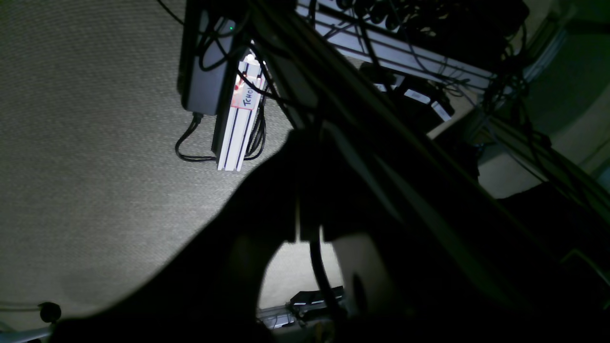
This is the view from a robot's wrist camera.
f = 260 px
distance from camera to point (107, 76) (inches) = 22.2
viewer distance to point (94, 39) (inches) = 20.3
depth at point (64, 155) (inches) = 25.0
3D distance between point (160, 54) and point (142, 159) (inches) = 11.5
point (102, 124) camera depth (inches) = 24.3
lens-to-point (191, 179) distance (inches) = 30.9
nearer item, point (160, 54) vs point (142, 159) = point (160, 54)
